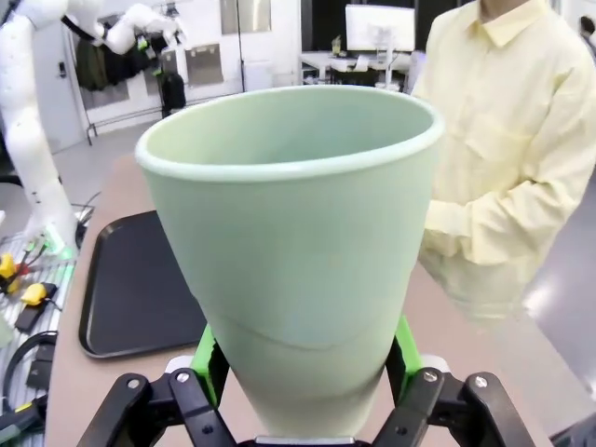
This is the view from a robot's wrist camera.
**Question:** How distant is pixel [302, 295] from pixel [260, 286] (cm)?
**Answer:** 0.9 centimeters

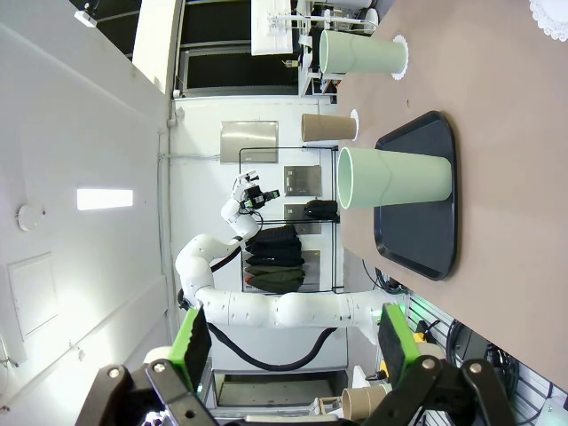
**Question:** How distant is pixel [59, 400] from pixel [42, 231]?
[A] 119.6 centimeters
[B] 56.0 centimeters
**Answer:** [A]

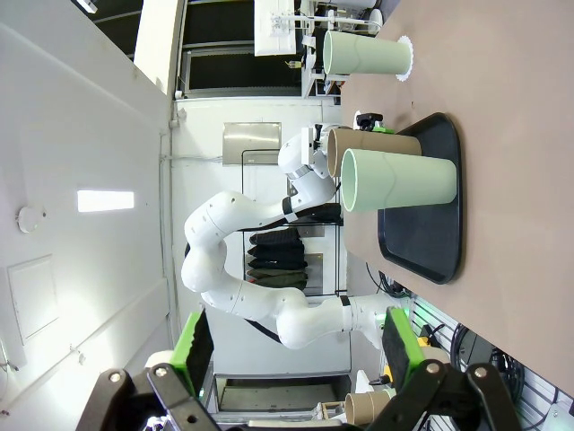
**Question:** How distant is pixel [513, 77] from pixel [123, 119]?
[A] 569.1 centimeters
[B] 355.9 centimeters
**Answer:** [B]

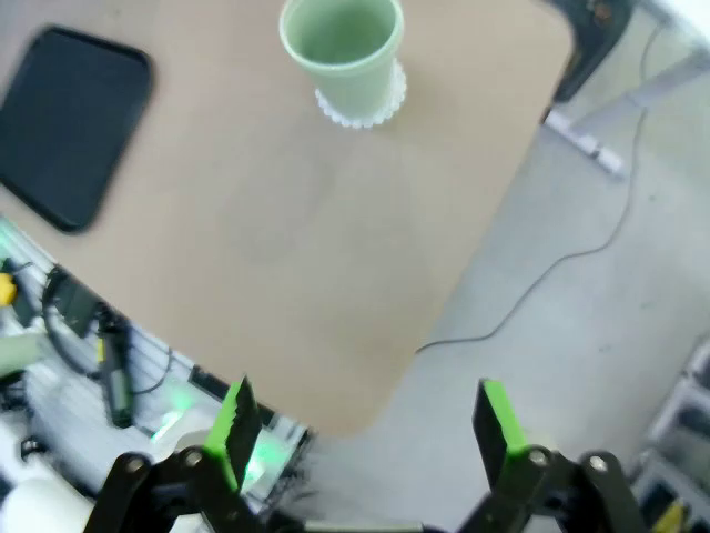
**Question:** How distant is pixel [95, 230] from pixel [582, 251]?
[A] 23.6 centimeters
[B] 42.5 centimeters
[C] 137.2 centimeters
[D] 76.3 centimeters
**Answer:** [C]

